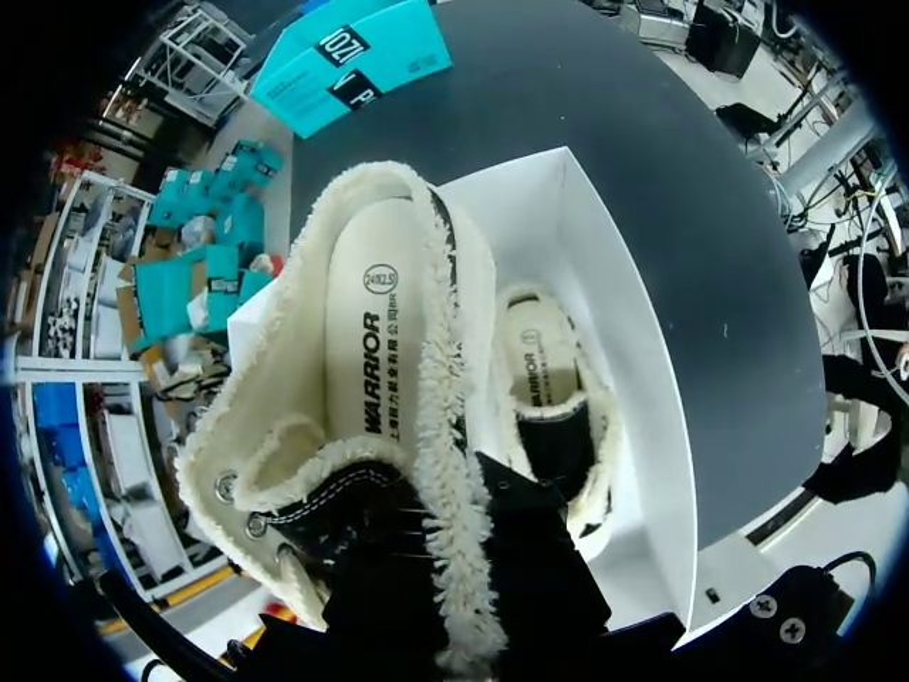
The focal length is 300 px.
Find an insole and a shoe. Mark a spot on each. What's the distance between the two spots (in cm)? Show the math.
Insole: at (537, 333), depth ≈ 22.4 cm
Shoe: at (560, 419), depth ≈ 19.9 cm
Difference in the image plane ≈ 6.3 cm
Depth difference = 22.4 - 19.9 = 2.5 cm
Total distance = sqrt(difference in the image plane^2 + depth difference^2) = sqrt(6.3^2 + 2.5^2) = 6.8 cm
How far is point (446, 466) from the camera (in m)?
0.074
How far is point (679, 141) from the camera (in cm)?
24.2
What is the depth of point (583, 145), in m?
0.275
